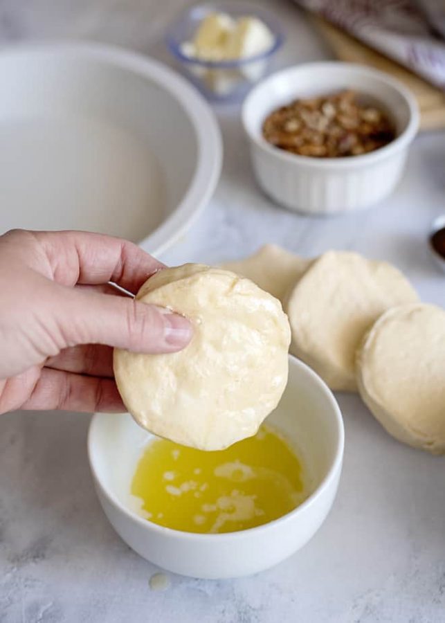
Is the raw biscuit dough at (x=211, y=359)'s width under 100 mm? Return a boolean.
True
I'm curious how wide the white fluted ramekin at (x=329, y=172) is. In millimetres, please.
100 mm
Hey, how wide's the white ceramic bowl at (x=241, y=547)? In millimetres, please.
99 mm
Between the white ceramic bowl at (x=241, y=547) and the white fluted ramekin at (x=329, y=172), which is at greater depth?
The white fluted ramekin
